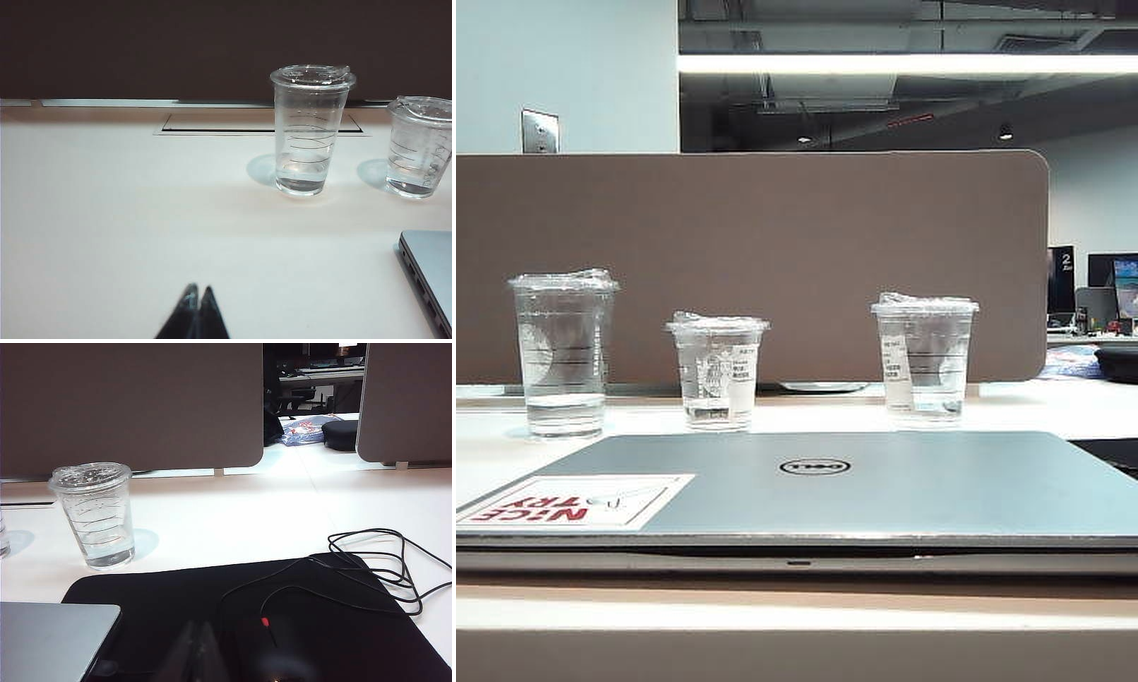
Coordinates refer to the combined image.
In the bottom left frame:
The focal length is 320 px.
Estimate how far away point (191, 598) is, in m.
0.36
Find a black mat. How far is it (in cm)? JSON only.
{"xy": [325, 626], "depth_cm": 31.0}
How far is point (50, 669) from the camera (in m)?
0.26
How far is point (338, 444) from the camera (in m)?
0.85
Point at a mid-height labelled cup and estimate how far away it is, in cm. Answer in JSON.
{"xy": [95, 516], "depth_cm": 38.2}
